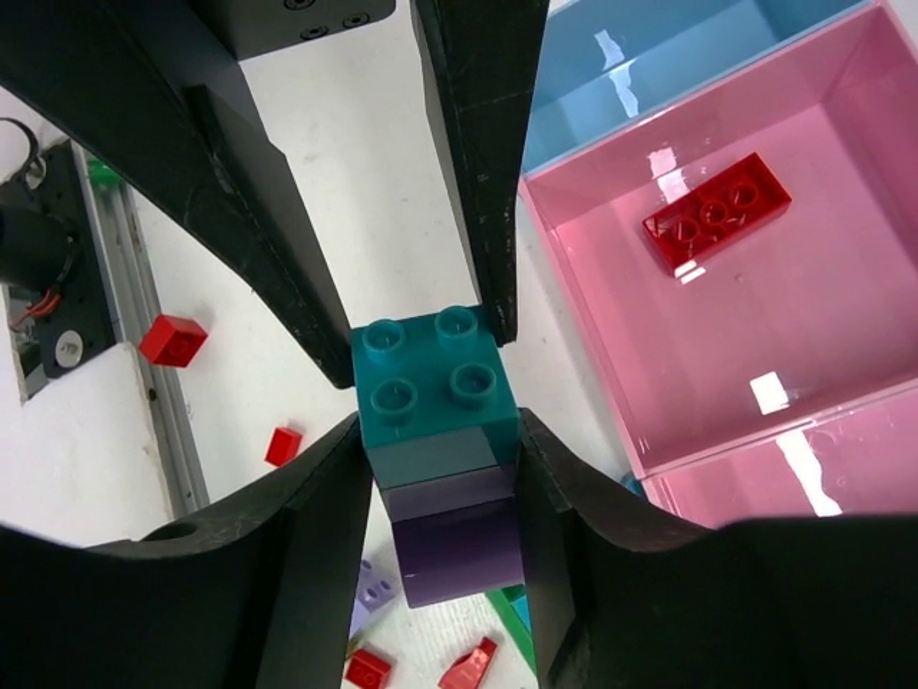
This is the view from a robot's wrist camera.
Which horizontal direction should the pink bin at <803, 323> be moved so that it is in the centre of the image, not off to one side? Answer: left
is the flat red brick at <715, 211> within 300 mm of the gripper fingertips, measured straight-line? Write 1 for yes and 0 for no. Answer: 1
For moving the flat red brick at <715, 211> to the pink bin at <803, 323>, state the direction in the image: up or down. Answer: down
Is 50 mm of forward travel enough to carry the fingertips beyond the point where they line up with the pink bin at <803, 323>? Write 1 for yes and 0 for no. Answer: 0
